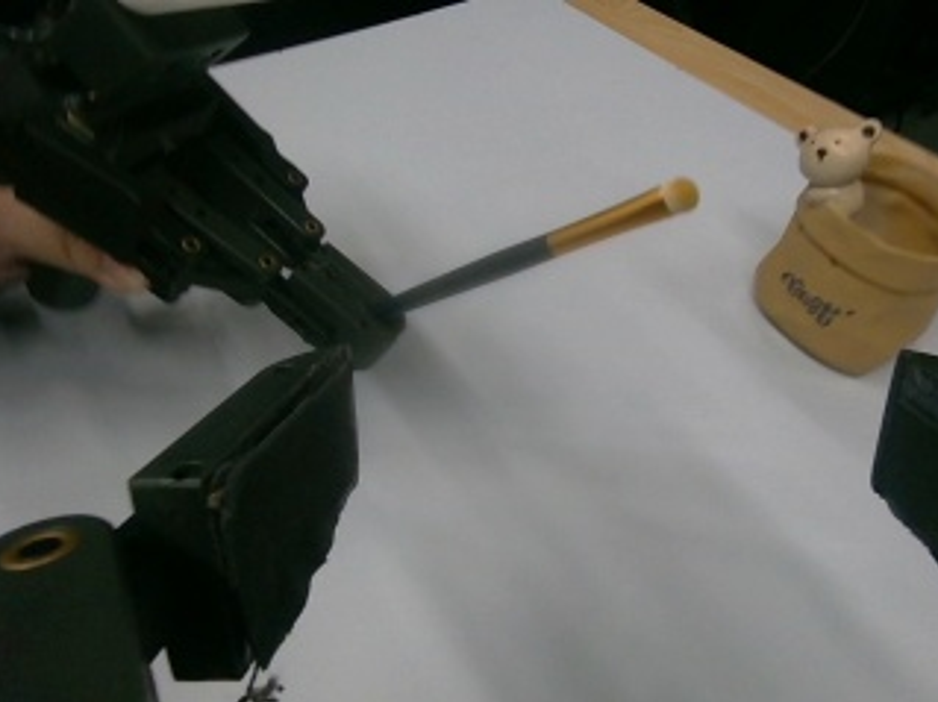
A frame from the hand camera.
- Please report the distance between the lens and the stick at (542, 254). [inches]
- 7.1 inches
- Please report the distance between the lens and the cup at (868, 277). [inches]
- 10.5 inches
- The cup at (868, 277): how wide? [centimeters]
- 7.6 centimeters
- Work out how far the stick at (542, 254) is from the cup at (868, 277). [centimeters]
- 16.0 centimeters
